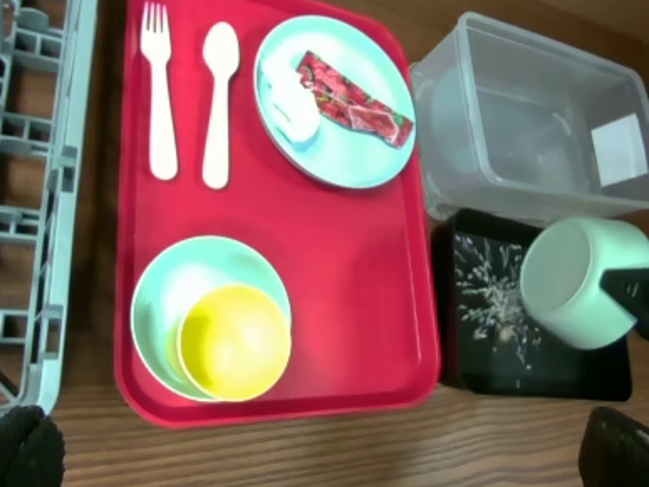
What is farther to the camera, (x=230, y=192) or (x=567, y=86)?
(x=567, y=86)

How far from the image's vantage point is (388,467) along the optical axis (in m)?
0.481

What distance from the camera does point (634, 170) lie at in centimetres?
66.9

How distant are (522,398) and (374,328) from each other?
198mm

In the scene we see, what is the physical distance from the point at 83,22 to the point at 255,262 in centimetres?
20.0

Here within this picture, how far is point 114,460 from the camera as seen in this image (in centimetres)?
37.7

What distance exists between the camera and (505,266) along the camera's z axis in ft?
2.004

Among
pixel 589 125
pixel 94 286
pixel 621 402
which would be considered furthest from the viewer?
pixel 589 125

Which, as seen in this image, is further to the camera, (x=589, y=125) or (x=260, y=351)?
(x=589, y=125)

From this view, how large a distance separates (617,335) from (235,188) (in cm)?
33.7

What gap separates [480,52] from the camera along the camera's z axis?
1.938 ft

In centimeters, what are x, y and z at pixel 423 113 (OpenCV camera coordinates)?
(10.8, -14.2, 59.5)

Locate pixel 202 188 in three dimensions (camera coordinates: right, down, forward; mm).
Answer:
(-103, -46, 459)

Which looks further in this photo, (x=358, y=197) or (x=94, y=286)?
(x=358, y=197)

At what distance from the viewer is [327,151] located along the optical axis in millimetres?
531

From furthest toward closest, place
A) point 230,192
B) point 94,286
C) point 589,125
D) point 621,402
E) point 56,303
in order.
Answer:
point 589,125 > point 621,402 > point 230,192 > point 94,286 > point 56,303

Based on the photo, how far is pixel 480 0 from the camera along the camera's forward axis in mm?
725

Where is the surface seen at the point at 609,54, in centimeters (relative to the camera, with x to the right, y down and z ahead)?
(44.8, -29.7, 85.1)

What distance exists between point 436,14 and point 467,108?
0.226 m

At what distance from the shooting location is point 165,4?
48.4cm

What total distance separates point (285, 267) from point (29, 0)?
29.5cm

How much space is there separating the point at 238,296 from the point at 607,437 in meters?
0.293

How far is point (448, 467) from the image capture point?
512 millimetres
